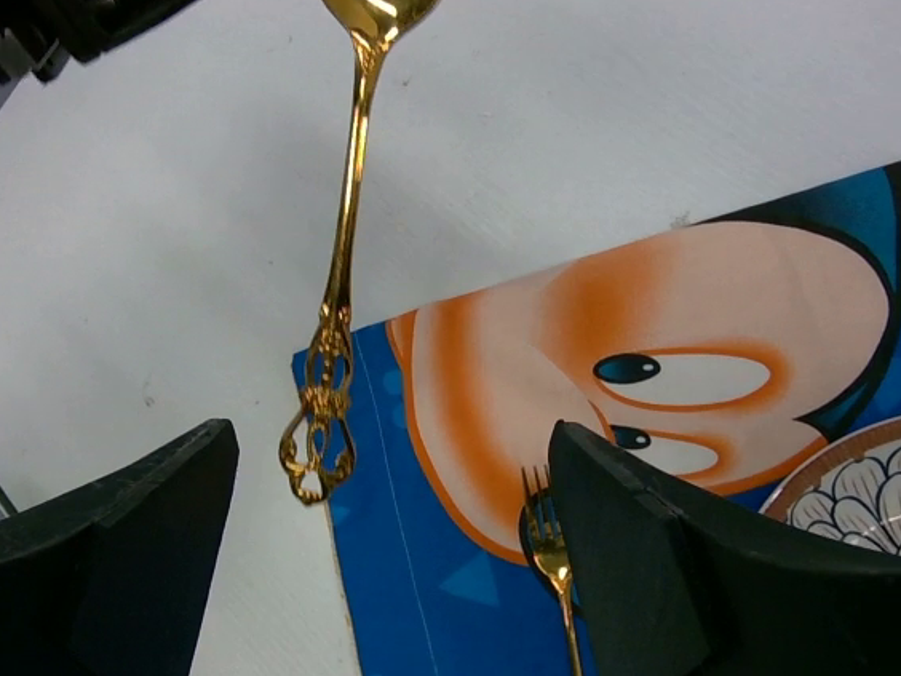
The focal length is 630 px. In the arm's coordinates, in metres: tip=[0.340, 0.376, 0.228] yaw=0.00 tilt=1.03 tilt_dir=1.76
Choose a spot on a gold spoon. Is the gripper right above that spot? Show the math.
Gold spoon: pixel (379, 2)
Spot straight below the gripper: (510, 434)
Error right in the image ≈ -0.002 m
Error up in the image ≈ 0.111 m
Image right, in the arm's axes = (cos(yaw), sin(yaw)) = (cos(0.00), sin(0.00)) = (1.000, 0.000)
Image up, in the arm's axes = (-sin(yaw), cos(yaw)) = (0.000, 1.000)
Move = error right · image right + error up · image up = -0.002 · (1.000, 0.000) + 0.111 · (0.000, 1.000) = (-0.002, 0.111) m
Goal = tip + move = (0.340, 0.376) + (-0.002, 0.111) = (0.338, 0.487) m
Distance to move = √((-0.002)² + 0.111²) = 0.111 m
Lined up (within 0.02 m)? 0.111 ≥ 0.02, so no
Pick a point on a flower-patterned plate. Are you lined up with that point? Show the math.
Flower-patterned plate: pixel (847, 494)
Spot straight below the gripper: (510, 434)
Error right in the image ≈ 0.157 m
Error up in the image ≈ -0.029 m
Image right, in the arm's axes = (cos(yaw), sin(yaw)) = (cos(0.00), sin(0.00)) = (1.000, 0.000)
Image up, in the arm's axes = (-sin(yaw), cos(yaw)) = (0.000, 1.000)
Move = error right · image right + error up · image up = 0.157 · (1.000, 0.000) + (-0.029) · (0.000, 1.000) = (0.157, -0.029) m
Goal = tip + move = (0.340, 0.376) + (0.157, -0.029) = (0.497, 0.347) m
Distance to move = √(0.157² + (-0.029)²) = 0.160 m
Lined up (within 0.02 m)? 0.160 ≥ 0.02, so no
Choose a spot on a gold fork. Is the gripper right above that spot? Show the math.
Gold fork: pixel (545, 534)
Spot straight below the gripper: (510, 434)
Error right in the image ≈ 0.018 m
Error up in the image ≈ -0.054 m
Image right, in the arm's axes = (cos(yaw), sin(yaw)) = (cos(0.00), sin(0.00)) = (1.000, 0.000)
Image up, in the arm's axes = (-sin(yaw), cos(yaw)) = (0.000, 1.000)
Move = error right · image right + error up · image up = 0.018 · (1.000, 0.000) + (-0.054) · (0.000, 1.000) = (0.018, -0.054) m
Goal = tip + move = (0.340, 0.376) + (0.018, -0.054) = (0.358, 0.322) m
Distance to move = √(0.018² + (-0.054)²) = 0.057 m
Lined up (within 0.02 m)? 0.057 ≥ 0.02, so no
